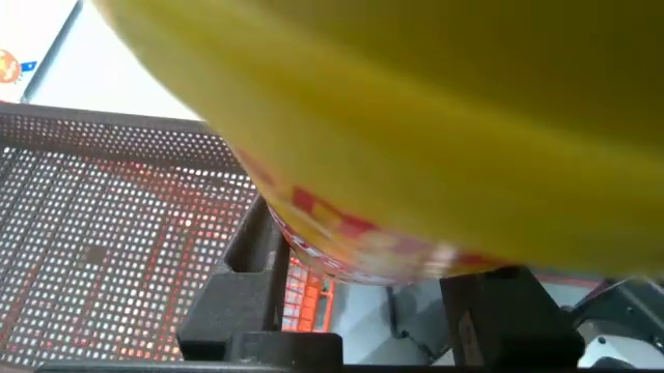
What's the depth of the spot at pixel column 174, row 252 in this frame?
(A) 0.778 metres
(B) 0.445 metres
B
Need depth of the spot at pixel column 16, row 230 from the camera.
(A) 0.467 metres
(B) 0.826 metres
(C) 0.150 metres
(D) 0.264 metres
A
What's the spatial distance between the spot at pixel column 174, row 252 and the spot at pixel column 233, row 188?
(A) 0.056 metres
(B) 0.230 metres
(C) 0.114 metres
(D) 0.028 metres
C
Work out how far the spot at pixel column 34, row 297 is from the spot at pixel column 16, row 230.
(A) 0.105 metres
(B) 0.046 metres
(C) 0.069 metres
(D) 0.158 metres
A
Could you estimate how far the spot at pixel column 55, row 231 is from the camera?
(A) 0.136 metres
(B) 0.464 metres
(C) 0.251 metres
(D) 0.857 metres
B
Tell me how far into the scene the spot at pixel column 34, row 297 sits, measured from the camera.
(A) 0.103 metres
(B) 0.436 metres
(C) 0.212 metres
B
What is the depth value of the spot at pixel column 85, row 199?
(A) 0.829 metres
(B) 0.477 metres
B
